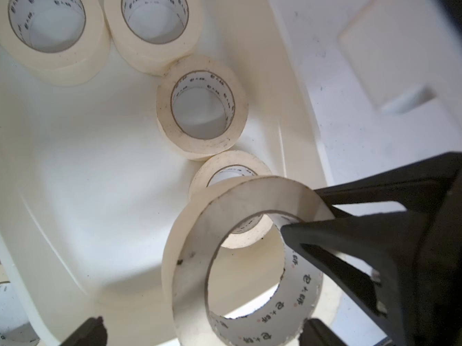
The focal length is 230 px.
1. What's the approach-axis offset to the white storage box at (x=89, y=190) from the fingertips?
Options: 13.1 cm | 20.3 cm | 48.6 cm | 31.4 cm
20.3 cm
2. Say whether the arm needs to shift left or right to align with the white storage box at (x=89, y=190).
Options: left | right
left
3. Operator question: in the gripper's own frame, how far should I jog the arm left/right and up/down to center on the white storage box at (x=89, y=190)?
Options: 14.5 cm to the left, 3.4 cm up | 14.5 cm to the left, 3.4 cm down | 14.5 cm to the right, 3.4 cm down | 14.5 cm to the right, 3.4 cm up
14.5 cm to the left, 3.4 cm down
